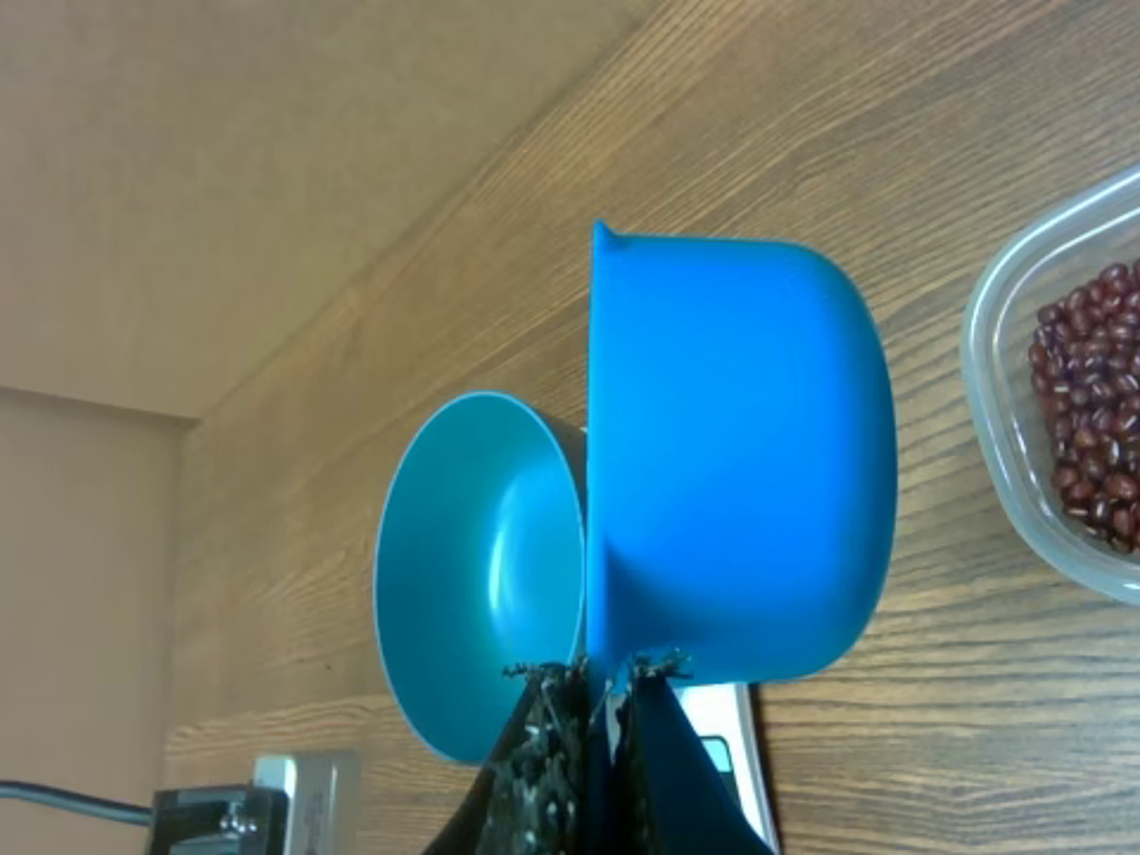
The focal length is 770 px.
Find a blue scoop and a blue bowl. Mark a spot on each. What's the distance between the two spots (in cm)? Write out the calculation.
Blue scoop: at (739, 466), depth ≈ 9.8 cm
Blue bowl: at (480, 526), depth ≈ 43.0 cm
Gap across the image ≈ 10.6 cm
Depth gap = 43.0 − 9.8 = 33.2 cm
Straight-line distance = √(gap across the image² + depth gap²) = √(10.6² + 33.2²) = 34.9 cm
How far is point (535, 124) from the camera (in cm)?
54.0
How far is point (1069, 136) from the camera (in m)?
0.290
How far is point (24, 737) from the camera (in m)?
0.791
